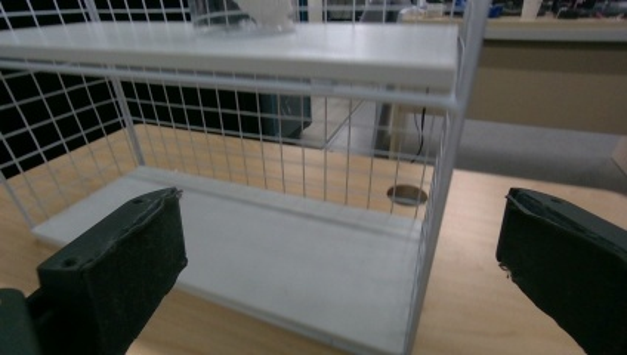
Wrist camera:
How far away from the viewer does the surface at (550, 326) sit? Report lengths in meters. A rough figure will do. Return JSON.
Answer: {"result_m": 0.24}
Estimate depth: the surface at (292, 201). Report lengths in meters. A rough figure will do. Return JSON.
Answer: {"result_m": 0.38}
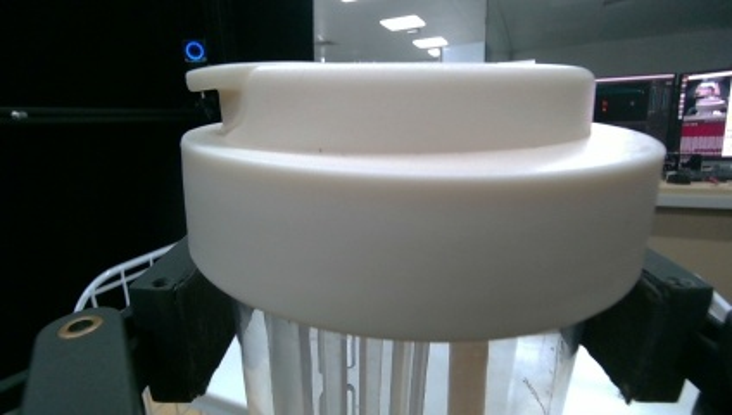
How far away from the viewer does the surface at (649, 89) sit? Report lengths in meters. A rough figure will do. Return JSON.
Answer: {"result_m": 1.62}
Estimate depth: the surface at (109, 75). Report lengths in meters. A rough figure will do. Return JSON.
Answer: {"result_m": 1.05}
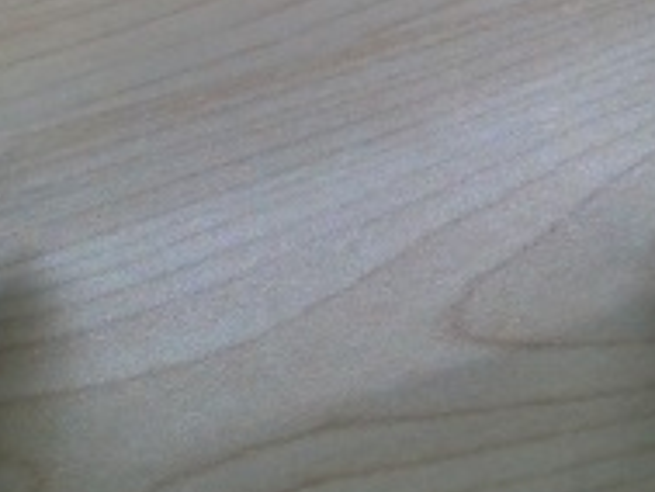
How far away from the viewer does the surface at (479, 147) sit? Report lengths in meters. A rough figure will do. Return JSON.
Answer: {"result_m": 0.13}
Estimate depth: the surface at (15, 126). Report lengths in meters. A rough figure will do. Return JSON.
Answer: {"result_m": 0.12}
